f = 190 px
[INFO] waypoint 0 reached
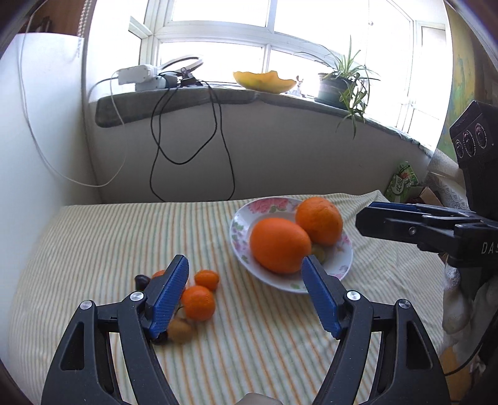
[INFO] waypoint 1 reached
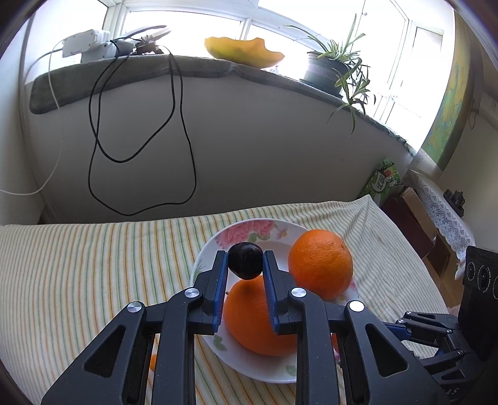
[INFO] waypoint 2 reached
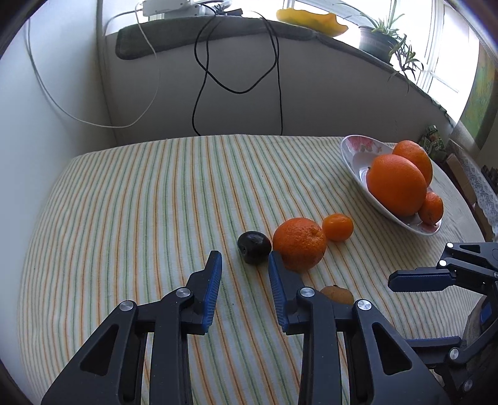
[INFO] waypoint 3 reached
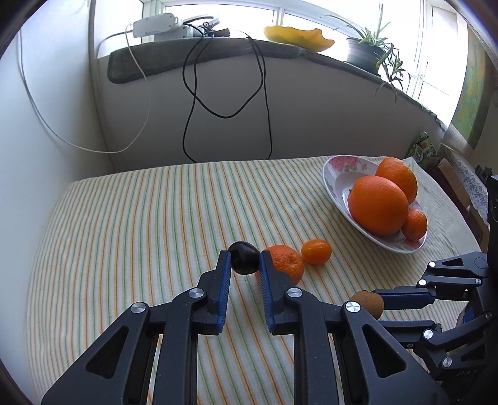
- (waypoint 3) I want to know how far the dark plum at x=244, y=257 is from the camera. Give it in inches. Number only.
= 5
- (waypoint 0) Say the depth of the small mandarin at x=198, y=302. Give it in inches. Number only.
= 6
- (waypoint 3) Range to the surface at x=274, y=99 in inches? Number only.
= 16
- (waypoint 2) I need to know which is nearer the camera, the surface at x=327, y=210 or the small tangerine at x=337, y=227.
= small tangerine at x=337, y=227
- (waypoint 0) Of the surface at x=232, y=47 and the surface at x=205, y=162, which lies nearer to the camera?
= surface at x=205, y=162
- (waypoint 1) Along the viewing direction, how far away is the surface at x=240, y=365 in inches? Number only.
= 4
